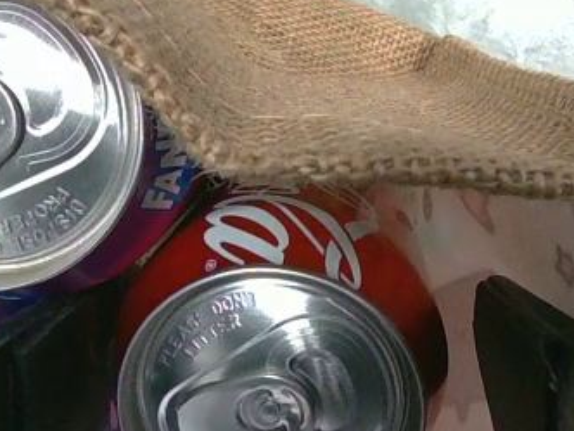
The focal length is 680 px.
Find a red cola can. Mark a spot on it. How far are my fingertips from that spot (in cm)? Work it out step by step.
Where the fingertips would meet: at (310, 281), depth ~ 14.9 cm
Red cola can: at (282, 378), depth ~ 11.0 cm
Ahead = object depth - fingertip depth = 11.0 - 14.9 = -3.9 cm
Right of the fingertips ~ -0.4 cm
Down from the fingertips ~ 1.1 cm
Total distance = sqrt(ahead**2 + right**2 + down**2) = sqrt((-3.9)**2 + (-0.4)**2 + 1.1**2) = 4.1 cm
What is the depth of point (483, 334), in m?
0.142
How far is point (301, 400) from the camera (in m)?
0.111
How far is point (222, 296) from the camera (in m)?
0.111
